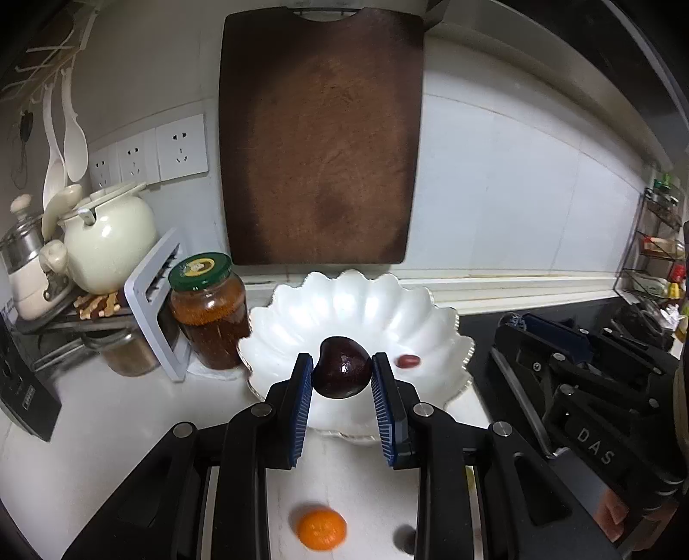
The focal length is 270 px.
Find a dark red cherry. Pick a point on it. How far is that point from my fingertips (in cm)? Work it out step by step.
Where the fingertips would meet: pixel (341, 361), depth ≈ 13.1 cm
Dark red cherry: pixel (342, 368), depth ≈ 11.4 cm
Forward = object depth - fingertip depth = 11.4 - 13.1 = -1.7 cm
Right of the fingertips ≈ 0.0 cm
Down from the fingertips ≈ -0.2 cm
Straight-line distance = √(forward² + right² + down²) = √((-1.7)² + 0.0² + (-0.2)²) = 1.7 cm
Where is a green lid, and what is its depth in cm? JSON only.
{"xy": [201, 272], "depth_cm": 27.4}
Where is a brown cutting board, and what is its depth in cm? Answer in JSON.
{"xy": [321, 138], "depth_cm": 29.4}
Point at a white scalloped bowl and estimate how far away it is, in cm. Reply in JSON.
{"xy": [301, 314], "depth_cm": 38.9}
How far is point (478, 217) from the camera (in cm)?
40.4
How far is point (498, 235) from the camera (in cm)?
42.7
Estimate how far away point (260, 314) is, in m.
0.340
